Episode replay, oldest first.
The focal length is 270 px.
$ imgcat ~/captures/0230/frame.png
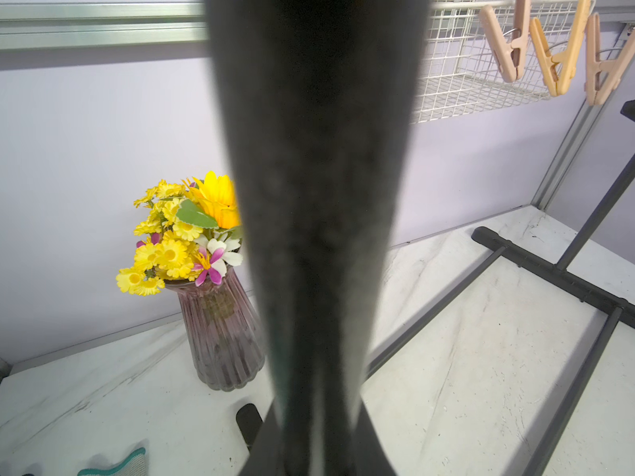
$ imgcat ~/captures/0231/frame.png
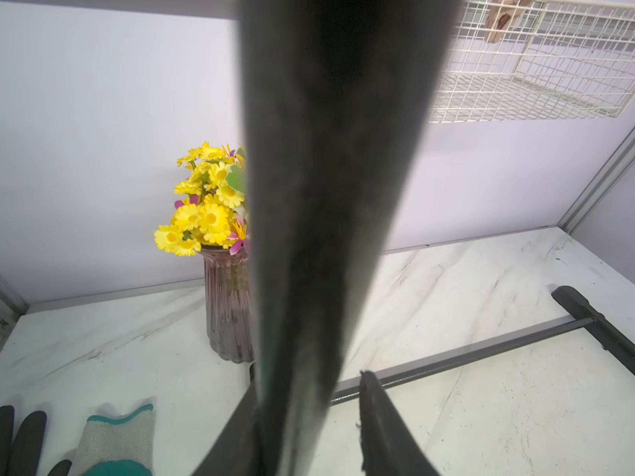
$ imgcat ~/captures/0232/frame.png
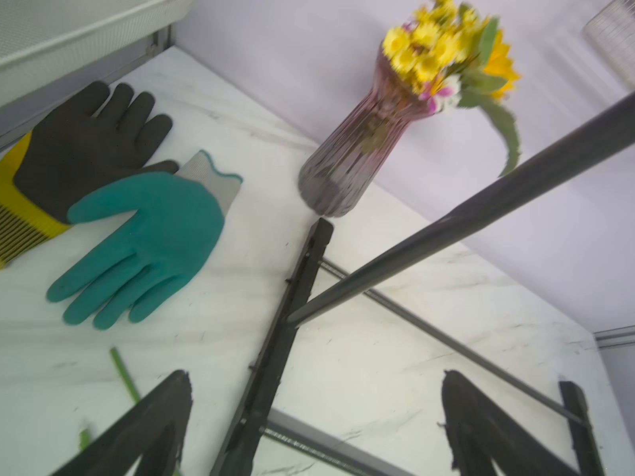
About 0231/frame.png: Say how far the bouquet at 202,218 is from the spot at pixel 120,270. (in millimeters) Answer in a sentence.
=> Measured in 3D, the distance from the bouquet at 202,218 to the spot at pixel 120,270 is 347 mm.
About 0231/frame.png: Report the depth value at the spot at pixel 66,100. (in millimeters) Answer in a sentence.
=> In camera coordinates, the spot at pixel 66,100 has a depth of 291 mm.
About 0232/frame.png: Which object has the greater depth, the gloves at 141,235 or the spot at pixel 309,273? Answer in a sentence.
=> Ranking the gloves at 141,235 and the spot at pixel 309,273 by depth, the farther comes out as the spot at pixel 309,273.
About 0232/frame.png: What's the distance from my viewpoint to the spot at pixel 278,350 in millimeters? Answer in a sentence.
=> Along the camera's viewing axis, the spot at pixel 278,350 is 278 mm out.
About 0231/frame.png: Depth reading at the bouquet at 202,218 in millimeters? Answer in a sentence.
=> From the lens, the bouquet at 202,218 is about 197 mm away.
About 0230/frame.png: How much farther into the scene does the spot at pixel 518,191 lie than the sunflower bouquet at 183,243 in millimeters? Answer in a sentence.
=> Taking the sunflower bouquet at 183,243 as the reference, the spot at pixel 518,191 is farther away by 467 mm.
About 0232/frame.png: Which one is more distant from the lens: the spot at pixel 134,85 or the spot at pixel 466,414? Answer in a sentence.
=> Checking the spot at pixel 134,85 against the spot at pixel 466,414, the farther from the camera turns out to be the spot at pixel 134,85.
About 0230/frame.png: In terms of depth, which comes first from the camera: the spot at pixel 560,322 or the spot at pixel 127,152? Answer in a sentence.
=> In the comparison between the spot at pixel 560,322 and the spot at pixel 127,152, the closer to the camera is the spot at pixel 127,152.
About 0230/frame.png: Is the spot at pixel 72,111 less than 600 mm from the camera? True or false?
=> True
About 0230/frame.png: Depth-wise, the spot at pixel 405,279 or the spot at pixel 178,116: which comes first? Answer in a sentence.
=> In the depth comparison of the spot at pixel 405,279 and the spot at pixel 178,116, the closer one is the spot at pixel 178,116.
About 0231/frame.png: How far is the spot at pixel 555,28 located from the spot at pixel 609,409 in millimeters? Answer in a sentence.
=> The segment joining the spot at pixel 555,28 and the spot at pixel 609,409 has a length of 499 mm.
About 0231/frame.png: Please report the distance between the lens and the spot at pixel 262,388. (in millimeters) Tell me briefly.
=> The depth of the spot at pixel 262,388 is 70 mm.
